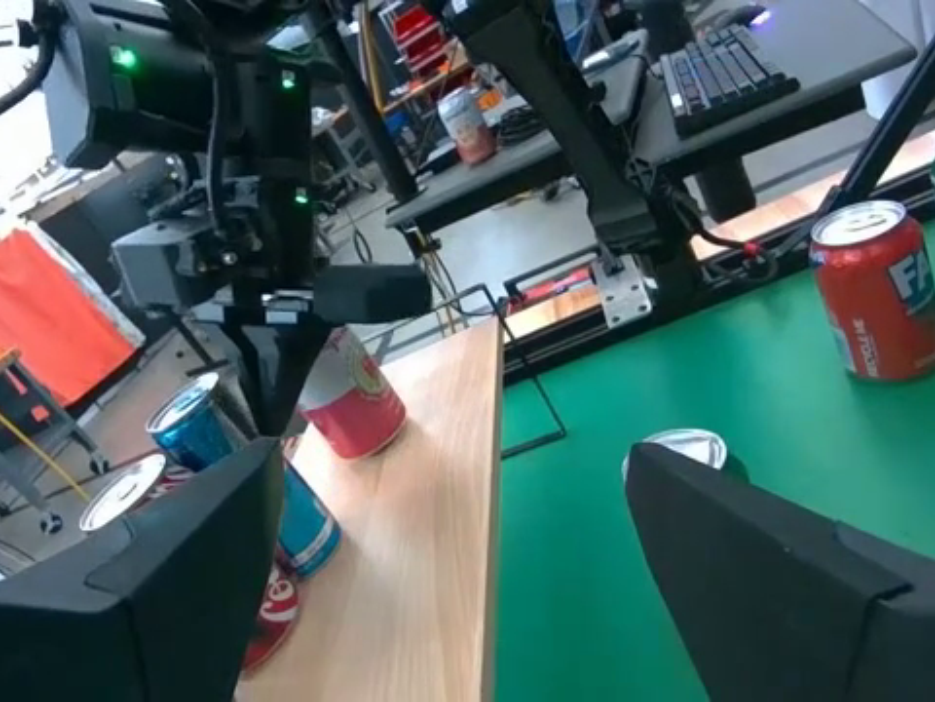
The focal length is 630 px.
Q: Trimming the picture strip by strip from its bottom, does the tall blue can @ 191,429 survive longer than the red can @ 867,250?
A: no
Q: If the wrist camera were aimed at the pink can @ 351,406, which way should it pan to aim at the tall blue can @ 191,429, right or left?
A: left
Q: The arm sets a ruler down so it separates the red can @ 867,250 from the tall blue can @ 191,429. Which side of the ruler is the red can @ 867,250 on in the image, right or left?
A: right
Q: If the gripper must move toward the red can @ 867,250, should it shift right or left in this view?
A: right
